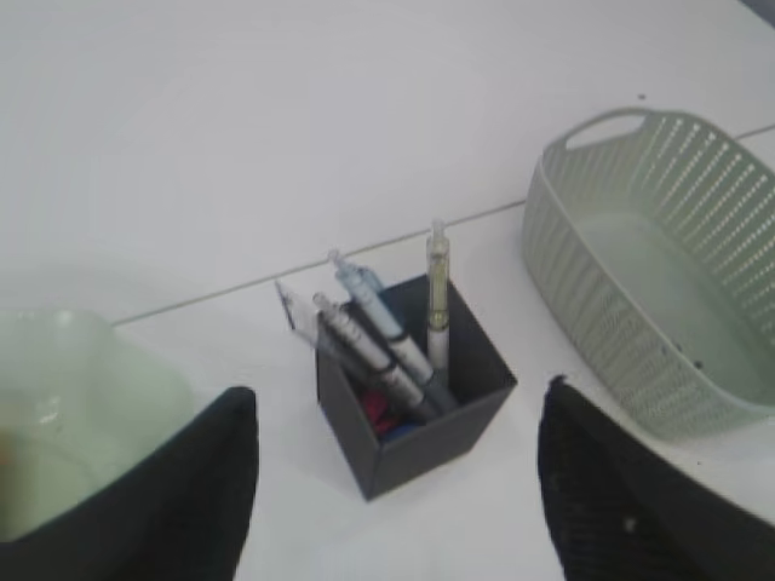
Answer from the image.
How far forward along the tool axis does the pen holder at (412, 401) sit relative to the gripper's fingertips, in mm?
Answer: 168 millimetres
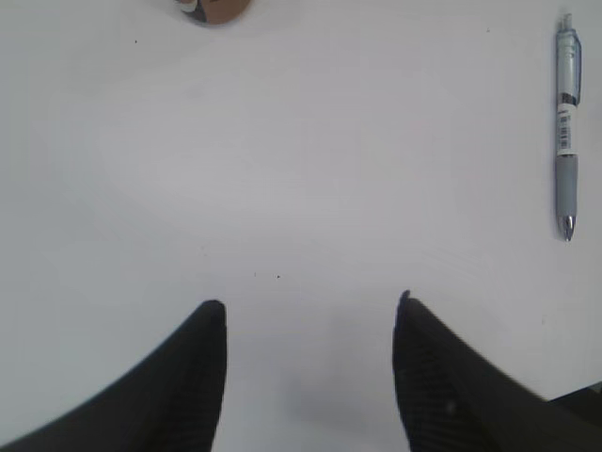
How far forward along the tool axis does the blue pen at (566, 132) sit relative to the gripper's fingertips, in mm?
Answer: 203 millimetres
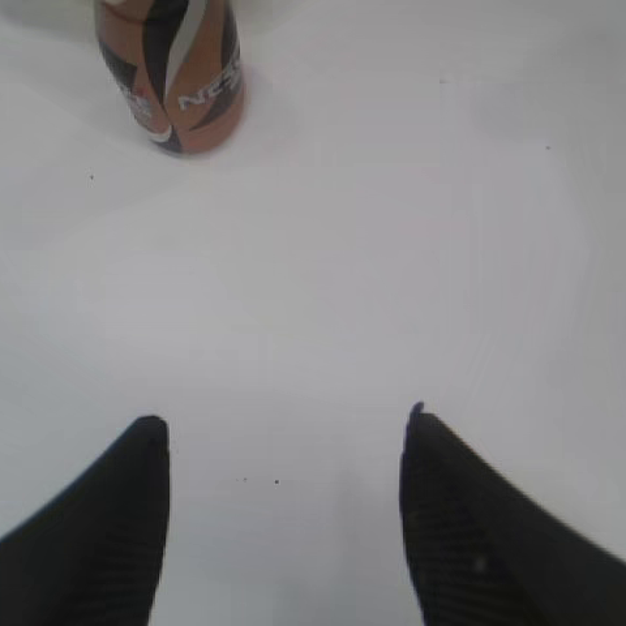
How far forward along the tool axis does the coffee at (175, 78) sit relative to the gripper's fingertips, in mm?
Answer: 167 millimetres
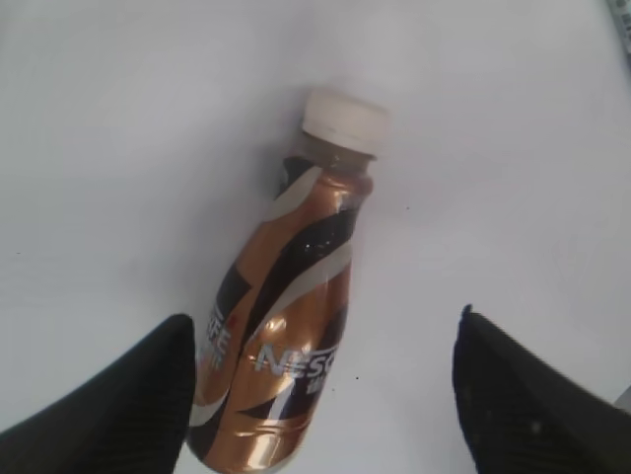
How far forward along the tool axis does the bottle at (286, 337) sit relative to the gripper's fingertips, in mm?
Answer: 58 millimetres
